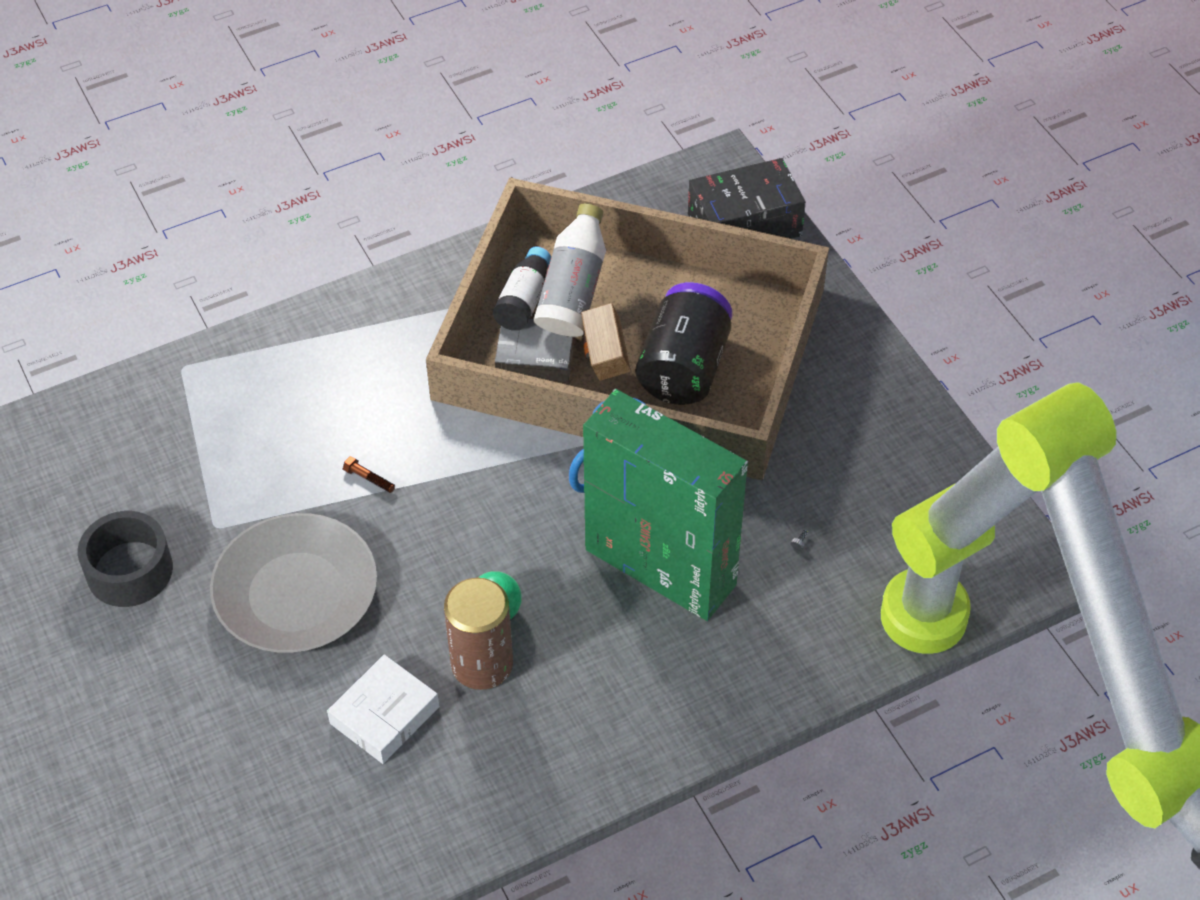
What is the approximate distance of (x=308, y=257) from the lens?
343.7 centimetres

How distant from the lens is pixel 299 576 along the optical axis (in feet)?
7.37

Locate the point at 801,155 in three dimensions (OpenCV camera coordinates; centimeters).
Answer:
(35.1, -51.2, 357.5)

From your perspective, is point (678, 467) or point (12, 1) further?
point (12, 1)

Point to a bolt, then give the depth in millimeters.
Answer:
[367,474], 2315 millimeters

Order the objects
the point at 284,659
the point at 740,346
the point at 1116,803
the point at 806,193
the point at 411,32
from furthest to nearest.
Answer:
1. the point at 411,32
2. the point at 806,193
3. the point at 1116,803
4. the point at 740,346
5. the point at 284,659

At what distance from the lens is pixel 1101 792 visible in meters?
2.84

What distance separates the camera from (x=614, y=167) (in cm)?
356.0

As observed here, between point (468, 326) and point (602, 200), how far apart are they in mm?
226

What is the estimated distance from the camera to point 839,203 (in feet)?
11.50

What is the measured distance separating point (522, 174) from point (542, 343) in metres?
1.20

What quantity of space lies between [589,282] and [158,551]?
57.8 cm

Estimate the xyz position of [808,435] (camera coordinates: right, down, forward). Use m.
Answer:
(0.240, -0.017, 2.364)

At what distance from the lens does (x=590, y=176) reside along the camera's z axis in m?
3.55

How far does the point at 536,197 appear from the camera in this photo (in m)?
2.50

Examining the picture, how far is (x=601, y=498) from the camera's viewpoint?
2.17m

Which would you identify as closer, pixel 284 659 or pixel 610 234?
pixel 284 659

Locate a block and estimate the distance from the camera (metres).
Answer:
(605, 341), 2.337 metres

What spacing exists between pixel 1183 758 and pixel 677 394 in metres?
0.79
